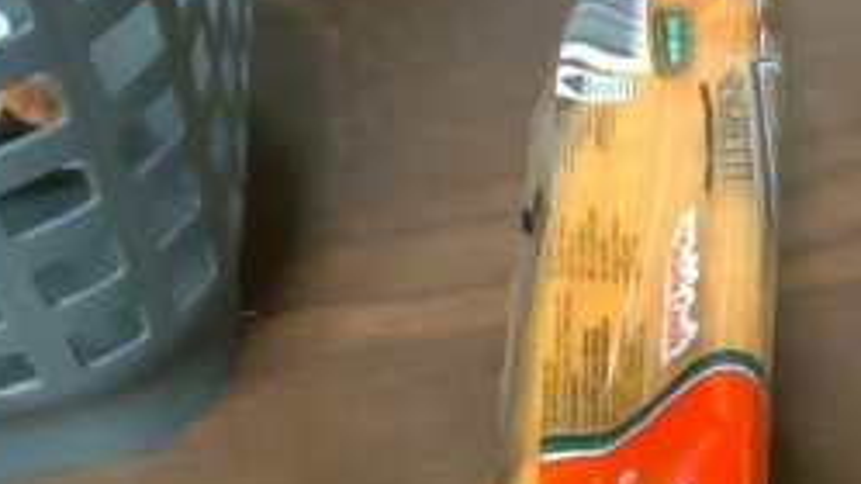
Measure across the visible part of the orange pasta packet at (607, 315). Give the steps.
Real size ~ 5.9 cm
Opposite edges: (512, 314), (768, 317)
Size in the image = sqrt((768 - 512)**2 + (317 - 314)**2) = 256 px
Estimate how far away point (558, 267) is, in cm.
26.9
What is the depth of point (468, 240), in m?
0.348
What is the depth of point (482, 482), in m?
0.278
